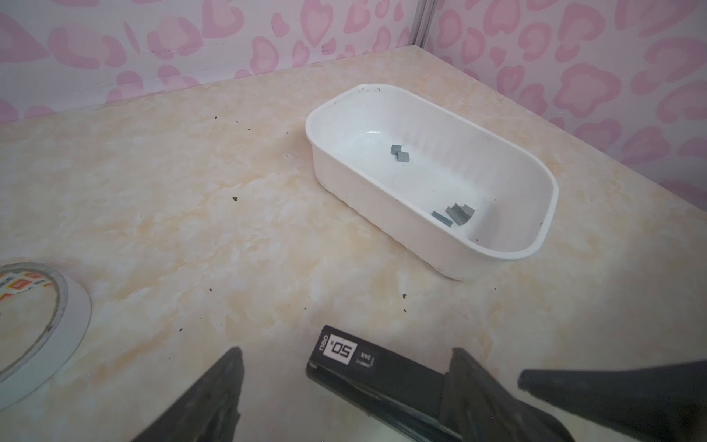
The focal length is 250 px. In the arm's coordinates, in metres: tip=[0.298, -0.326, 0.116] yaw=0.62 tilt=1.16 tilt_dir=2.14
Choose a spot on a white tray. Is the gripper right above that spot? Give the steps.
White tray: pixel (467, 168)
Going straight down, the gripper lands at: (325, 400)
Error right in the picture ≈ 0.169 m
Error up in the picture ≈ 0.223 m
Picture right, in the arm's axes = (cos(yaw), sin(yaw)) = (cos(0.62), sin(0.62)) = (0.814, 0.581)
Picture up, in the arm's axes = (-sin(yaw), cos(yaw)) = (-0.581, 0.814)
Move = error right × picture right + error up × picture up = 0.169 × (0.814, 0.581) + 0.223 × (-0.581, 0.814) = (0.008, 0.280) m
Goal = tip + move = (0.298, -0.326) + (0.008, 0.280) = (0.306, -0.046) m
Distance to move = √(0.008² + 0.280²) = 0.280 m
Lined up (within 0.02 m)? 0.280 ≥ 0.02, so no
